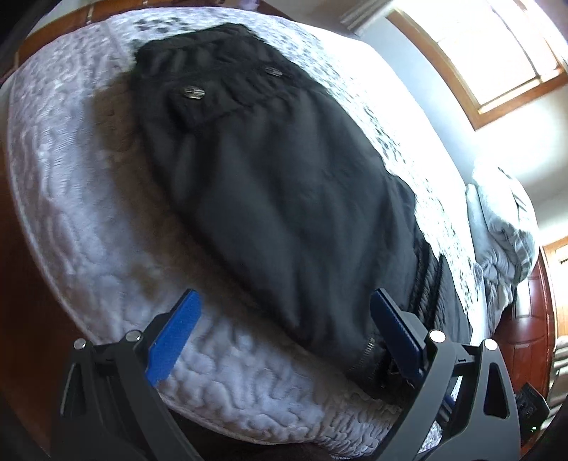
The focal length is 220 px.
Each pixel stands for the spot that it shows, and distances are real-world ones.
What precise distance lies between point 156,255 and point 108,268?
3.8cm

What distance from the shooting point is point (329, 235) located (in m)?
0.160

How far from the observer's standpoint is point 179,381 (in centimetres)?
11.3

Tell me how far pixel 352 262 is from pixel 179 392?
0.166m

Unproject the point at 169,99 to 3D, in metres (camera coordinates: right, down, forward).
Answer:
(-0.084, -0.097, 0.119)

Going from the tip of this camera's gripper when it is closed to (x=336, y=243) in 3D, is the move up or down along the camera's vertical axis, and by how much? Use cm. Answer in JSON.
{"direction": "up", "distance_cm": 2.7}

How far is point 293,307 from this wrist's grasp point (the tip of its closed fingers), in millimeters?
18

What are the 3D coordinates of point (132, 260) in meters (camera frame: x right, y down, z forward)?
(-0.105, 0.019, 0.122)

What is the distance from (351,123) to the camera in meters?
0.198

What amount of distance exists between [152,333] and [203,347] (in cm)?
7.8

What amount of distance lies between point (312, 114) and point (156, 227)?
0.158 metres

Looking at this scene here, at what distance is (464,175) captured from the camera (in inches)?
59.12

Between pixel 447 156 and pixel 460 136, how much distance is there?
695 mm

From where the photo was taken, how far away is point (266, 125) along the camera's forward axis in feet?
0.485

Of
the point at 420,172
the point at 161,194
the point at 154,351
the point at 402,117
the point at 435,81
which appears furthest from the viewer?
the point at 435,81

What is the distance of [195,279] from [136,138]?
131mm

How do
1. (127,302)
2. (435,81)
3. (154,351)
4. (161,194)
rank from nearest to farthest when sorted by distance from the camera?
(154,351) → (127,302) → (161,194) → (435,81)

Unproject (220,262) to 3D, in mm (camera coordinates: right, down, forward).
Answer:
(-40, 18, 131)

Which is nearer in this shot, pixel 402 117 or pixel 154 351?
pixel 154 351

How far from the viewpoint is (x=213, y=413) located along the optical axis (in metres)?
0.115

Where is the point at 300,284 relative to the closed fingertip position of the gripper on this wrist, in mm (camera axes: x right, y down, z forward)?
(10, 0, 13)

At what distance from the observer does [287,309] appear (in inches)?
5.44

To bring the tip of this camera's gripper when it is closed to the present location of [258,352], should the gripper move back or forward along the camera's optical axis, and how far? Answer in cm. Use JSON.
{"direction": "forward", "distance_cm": 2.4}

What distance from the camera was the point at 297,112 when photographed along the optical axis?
0.163m

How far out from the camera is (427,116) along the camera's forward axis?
1390 mm

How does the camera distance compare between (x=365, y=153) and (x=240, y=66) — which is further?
(x=365, y=153)

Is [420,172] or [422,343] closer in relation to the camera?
[422,343]
